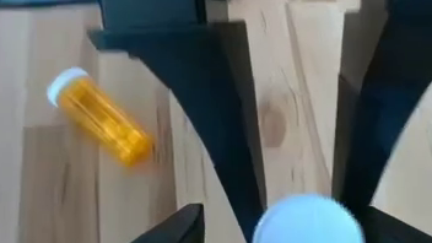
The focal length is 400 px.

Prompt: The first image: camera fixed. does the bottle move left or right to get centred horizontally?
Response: Right

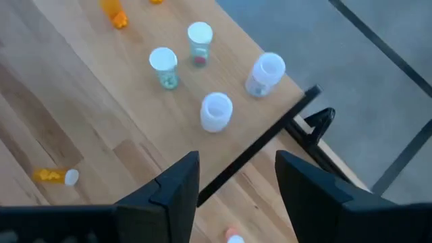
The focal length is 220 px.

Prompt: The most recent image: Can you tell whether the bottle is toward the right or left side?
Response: Left

